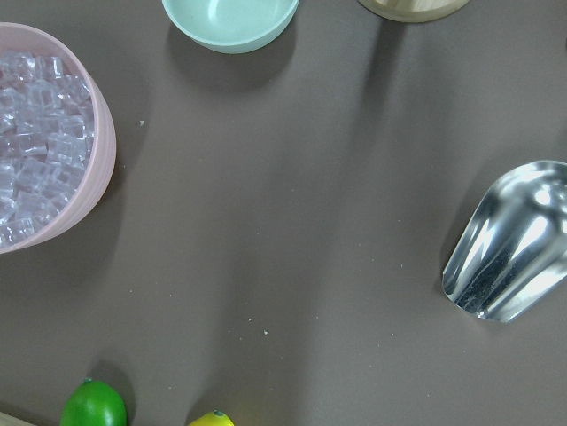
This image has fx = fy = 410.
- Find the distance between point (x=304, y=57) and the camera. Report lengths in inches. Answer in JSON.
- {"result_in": 16.3}
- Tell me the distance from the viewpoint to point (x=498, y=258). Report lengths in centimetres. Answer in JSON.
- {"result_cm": 35.2}
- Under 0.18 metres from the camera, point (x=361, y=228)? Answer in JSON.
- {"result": false}
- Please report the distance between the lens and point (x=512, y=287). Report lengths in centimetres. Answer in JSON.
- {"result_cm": 35.1}
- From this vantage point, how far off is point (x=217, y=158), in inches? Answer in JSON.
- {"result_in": 16.3}
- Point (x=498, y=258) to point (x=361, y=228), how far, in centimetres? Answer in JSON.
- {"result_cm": 12.0}
